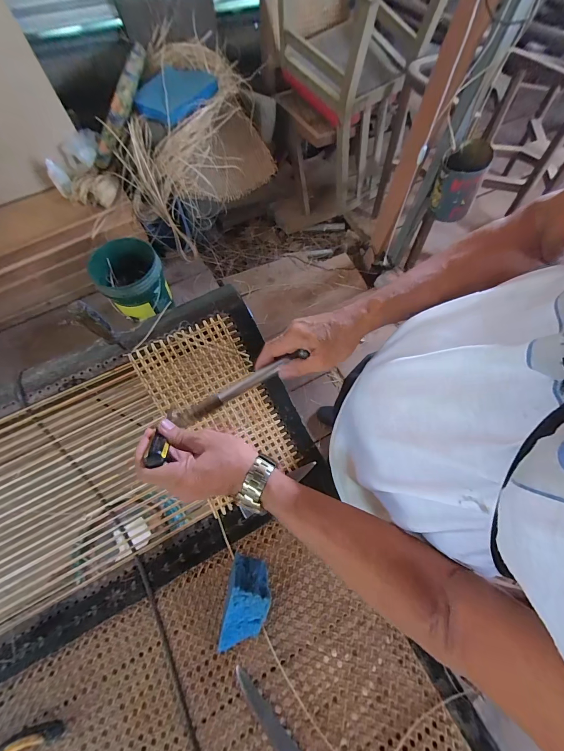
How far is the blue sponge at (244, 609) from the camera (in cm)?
41.2
